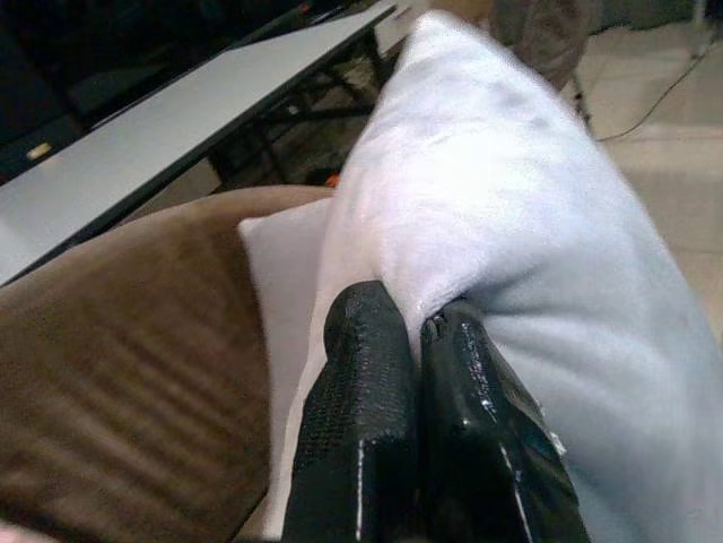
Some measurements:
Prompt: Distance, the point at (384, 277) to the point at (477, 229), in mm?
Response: Roughly 23 millimetres.

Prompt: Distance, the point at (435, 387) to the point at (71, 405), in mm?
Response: Roughly 553 millimetres.

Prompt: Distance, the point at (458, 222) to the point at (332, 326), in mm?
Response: Roughly 37 millimetres.

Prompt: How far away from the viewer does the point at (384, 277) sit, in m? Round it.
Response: It's roughly 0.09 metres from the lens.

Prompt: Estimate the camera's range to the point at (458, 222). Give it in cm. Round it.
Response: Maybe 10 centimetres.

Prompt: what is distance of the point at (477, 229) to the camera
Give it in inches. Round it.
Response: Roughly 4 inches from the viewpoint.

